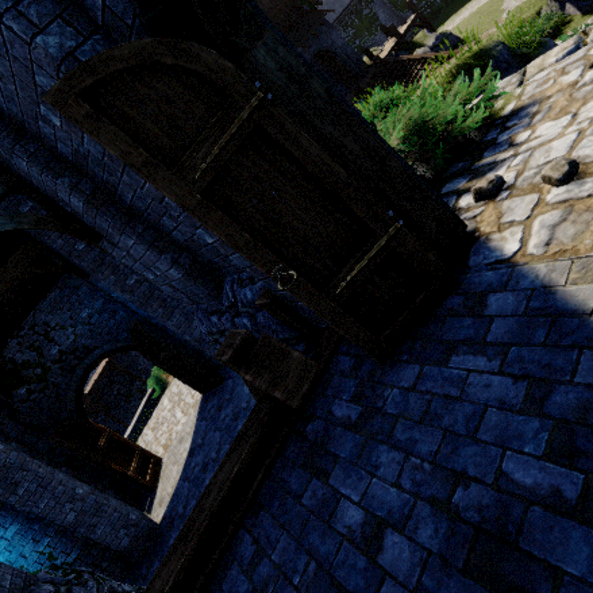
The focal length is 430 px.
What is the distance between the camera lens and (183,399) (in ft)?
56.2

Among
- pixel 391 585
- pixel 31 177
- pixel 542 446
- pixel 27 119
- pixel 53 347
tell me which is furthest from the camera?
pixel 53 347

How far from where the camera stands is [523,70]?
5225 mm

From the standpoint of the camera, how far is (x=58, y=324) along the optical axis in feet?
44.4

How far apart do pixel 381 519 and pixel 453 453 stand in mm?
533

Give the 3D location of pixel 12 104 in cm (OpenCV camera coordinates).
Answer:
(-295, -200, 442)

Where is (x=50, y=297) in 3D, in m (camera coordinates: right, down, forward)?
(-7.62, 0.02, 13.46)

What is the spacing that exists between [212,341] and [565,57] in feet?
20.0

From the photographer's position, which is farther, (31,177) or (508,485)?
(31,177)

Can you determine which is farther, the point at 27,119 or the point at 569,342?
the point at 27,119

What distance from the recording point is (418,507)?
87.9 inches

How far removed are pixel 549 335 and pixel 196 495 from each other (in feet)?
35.6

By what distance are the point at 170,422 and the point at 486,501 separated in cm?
1604

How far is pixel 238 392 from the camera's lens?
1312 centimetres

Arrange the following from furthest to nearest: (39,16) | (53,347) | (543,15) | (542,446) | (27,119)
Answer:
1. (543,15)
2. (53,347)
3. (27,119)
4. (39,16)
5. (542,446)

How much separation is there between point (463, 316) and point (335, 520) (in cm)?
148

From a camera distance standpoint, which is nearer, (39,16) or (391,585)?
(391,585)

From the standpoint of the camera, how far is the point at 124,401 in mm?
34081

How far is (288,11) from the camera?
28.8 metres

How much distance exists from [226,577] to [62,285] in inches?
502

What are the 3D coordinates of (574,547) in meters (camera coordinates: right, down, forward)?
(1.02, 0.91, 1.61)

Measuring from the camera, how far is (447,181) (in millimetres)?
4244

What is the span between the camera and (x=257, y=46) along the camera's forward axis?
2496 millimetres
